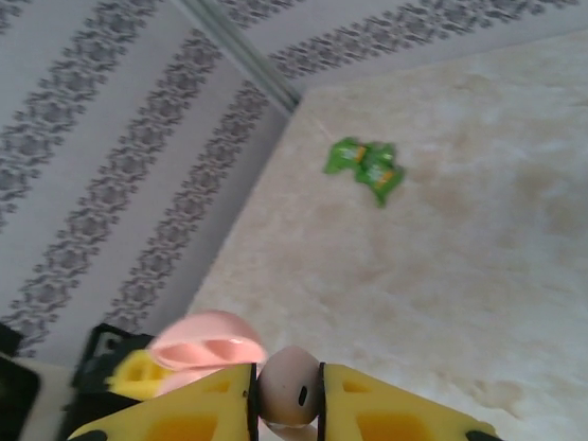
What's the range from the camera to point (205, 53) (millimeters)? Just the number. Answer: 764
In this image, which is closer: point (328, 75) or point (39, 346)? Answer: point (39, 346)
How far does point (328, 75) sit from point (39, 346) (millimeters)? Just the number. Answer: 665
